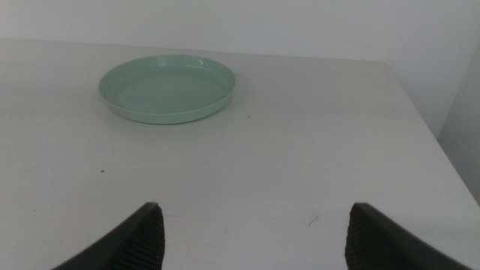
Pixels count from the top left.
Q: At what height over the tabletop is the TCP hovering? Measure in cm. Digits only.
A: 14.0
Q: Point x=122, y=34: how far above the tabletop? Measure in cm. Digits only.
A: 1.8
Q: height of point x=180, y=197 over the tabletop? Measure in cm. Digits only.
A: 0.0
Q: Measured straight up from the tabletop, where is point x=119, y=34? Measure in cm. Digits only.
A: 1.7
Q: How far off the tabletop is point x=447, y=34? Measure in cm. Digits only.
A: 5.5
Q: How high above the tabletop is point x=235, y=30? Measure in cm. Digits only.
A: 3.8
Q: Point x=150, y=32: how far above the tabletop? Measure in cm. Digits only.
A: 2.5
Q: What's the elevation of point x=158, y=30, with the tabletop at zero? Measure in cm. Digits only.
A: 2.9
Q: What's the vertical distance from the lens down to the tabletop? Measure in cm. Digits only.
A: 23.4
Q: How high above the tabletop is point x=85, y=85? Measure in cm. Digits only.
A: 0.0
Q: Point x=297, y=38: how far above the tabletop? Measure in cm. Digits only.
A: 3.2
